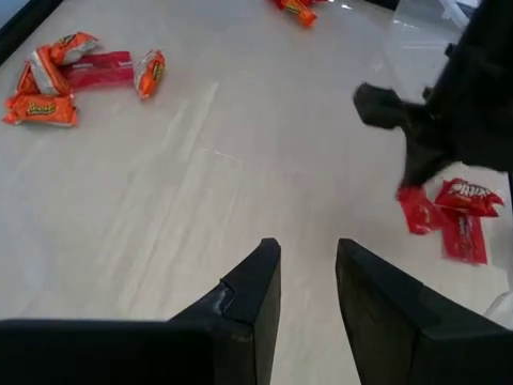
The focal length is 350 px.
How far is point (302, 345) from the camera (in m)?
0.353
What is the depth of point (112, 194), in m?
0.390
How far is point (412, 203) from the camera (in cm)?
44.8
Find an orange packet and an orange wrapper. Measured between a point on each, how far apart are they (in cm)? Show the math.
Orange packet: at (51, 110), depth ~ 40.6 cm
Orange wrapper: at (75, 44), depth ~ 45.0 cm
Gap across the image ~ 9.8 cm
Depth gap = 45.0 - 40.6 = 4.4 cm
Distance = sqrt(gap across the image**2 + depth gap**2) = sqrt(9.8**2 + 4.4**2) = 10.7 cm
